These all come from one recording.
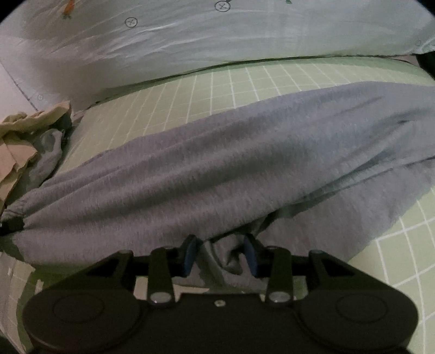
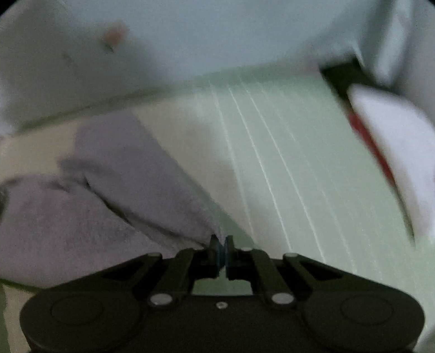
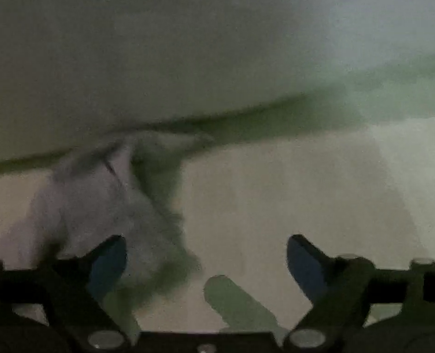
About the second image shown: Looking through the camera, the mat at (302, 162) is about 0.28 metres away.
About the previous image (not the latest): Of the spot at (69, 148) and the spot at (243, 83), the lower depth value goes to the spot at (69, 148).
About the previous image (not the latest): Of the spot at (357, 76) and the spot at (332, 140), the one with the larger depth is the spot at (357, 76).
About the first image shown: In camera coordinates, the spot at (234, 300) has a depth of 0.06 metres.
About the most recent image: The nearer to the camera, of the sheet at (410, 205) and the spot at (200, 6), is the spot at (200, 6).
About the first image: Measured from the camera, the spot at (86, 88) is 0.48 metres away.
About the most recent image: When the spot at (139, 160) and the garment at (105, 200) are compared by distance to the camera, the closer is the garment at (105, 200).
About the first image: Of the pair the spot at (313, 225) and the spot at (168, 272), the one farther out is the spot at (313, 225).
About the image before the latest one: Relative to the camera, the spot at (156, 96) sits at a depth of 0.42 metres.
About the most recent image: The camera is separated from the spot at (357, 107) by 0.28 metres.
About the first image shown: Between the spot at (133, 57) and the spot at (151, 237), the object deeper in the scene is the spot at (133, 57).
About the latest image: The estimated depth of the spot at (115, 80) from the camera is 0.23 metres.
